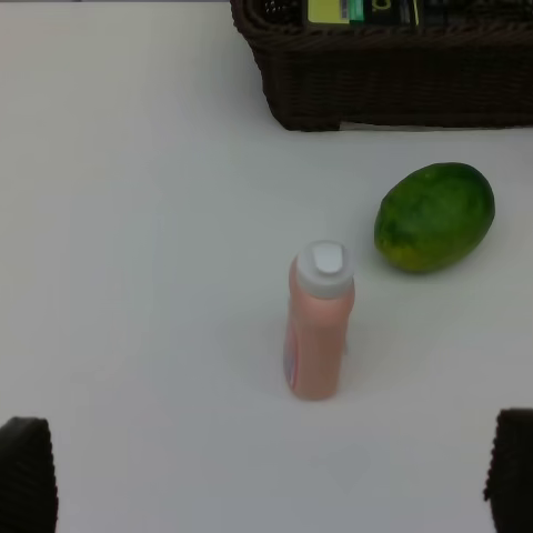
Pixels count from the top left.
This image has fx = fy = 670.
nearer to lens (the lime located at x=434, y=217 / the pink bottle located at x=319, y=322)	The pink bottle.
